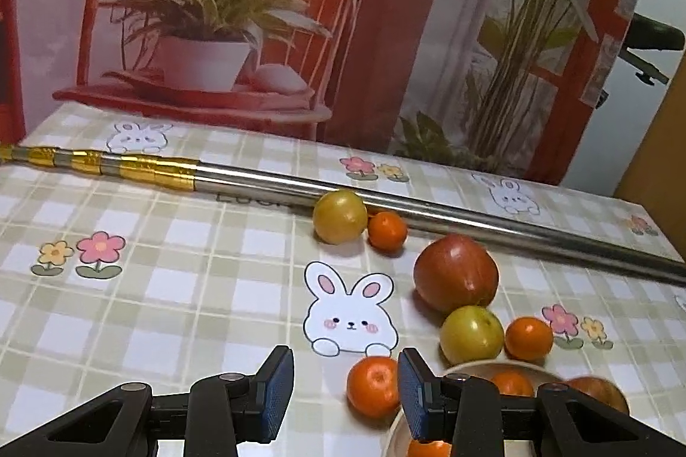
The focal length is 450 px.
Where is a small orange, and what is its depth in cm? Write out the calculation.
Location: (386, 228)
Edges: (387, 211), (387, 251)
Apparent span = 251 − 211 = 40 px
Real span ≈ 3.6 cm
Distance = focal length × real span / apparent span = 450 × 3.6 / 40 = 40.5 cm
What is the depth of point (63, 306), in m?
0.278
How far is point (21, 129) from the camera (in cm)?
60.7
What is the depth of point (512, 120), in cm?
75.2
